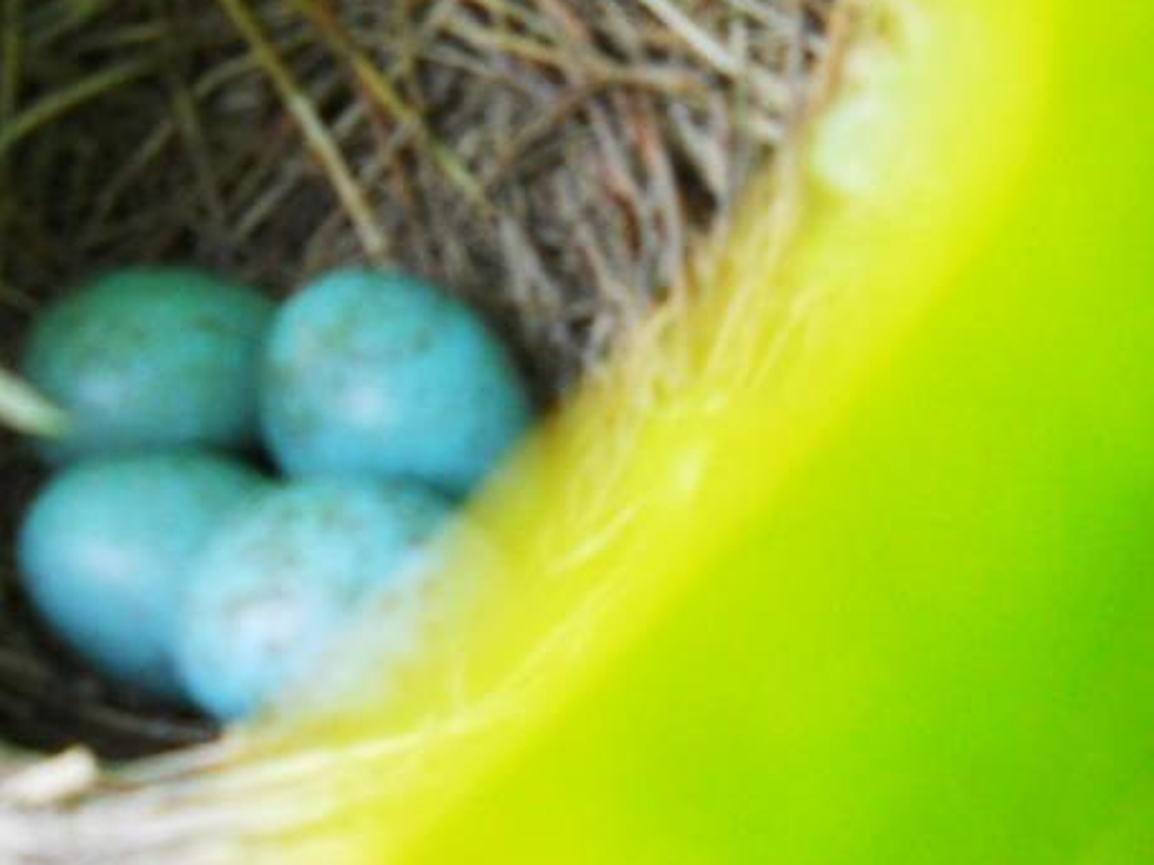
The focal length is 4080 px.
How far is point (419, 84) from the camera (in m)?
0.380
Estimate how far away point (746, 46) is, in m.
0.342
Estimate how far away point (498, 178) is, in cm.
37.7
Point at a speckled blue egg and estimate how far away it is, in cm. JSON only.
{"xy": [300, 589], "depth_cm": 33.5}
